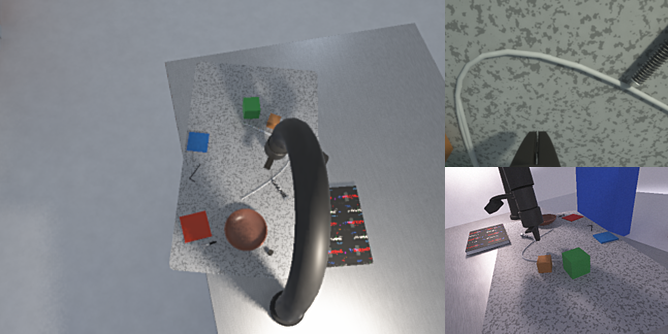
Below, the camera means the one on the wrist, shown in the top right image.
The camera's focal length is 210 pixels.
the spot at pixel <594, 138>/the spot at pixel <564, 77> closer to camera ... The spot at pixel <564, 77>.
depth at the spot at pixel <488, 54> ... 146 mm.
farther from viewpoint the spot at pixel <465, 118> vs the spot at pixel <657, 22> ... The spot at pixel <465, 118>.
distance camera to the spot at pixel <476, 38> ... 144 mm.
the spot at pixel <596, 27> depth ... 135 mm.
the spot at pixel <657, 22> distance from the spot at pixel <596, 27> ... 37 mm.
